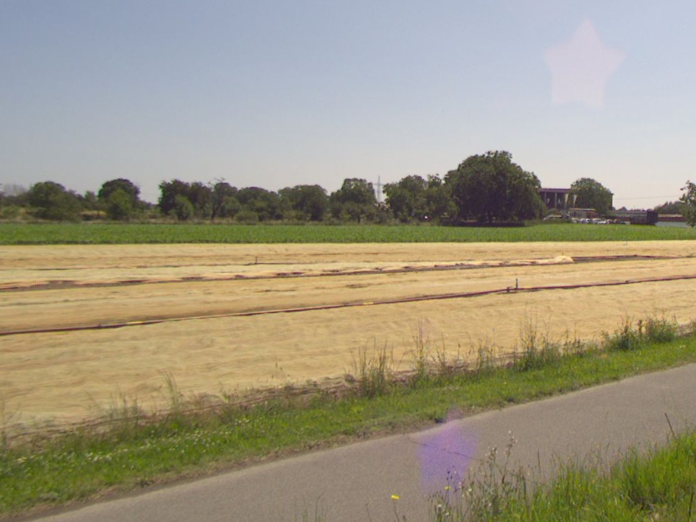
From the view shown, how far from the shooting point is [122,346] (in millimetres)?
13351

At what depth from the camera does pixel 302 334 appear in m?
14.6

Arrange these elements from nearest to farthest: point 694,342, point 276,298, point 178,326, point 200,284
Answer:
point 694,342 → point 178,326 → point 276,298 → point 200,284

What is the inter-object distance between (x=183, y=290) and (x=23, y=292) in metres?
4.39

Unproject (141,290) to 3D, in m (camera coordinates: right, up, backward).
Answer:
(-6.22, -0.82, -23.84)

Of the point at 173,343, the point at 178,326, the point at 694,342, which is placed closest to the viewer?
the point at 694,342

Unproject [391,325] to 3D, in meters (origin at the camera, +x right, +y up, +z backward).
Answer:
(0.96, -1.31, -15.72)

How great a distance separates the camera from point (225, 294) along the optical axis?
2229cm

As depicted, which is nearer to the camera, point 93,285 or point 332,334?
point 332,334

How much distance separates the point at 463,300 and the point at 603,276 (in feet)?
29.9

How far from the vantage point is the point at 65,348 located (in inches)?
523

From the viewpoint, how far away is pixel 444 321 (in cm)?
1643

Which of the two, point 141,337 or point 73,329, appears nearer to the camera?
point 141,337

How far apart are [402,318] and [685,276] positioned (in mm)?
16584

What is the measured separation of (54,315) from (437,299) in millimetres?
9410

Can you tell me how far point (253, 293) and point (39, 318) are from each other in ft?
20.6

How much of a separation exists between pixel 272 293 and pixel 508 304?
740 cm

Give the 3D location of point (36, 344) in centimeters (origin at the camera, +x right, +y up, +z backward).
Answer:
(-546, -140, -1420)

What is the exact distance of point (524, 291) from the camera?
22.2 m

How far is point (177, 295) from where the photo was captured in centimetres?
2159

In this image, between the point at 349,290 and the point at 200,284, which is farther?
the point at 200,284

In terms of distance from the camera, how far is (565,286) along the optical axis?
24.4 m

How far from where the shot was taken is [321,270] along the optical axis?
32675mm
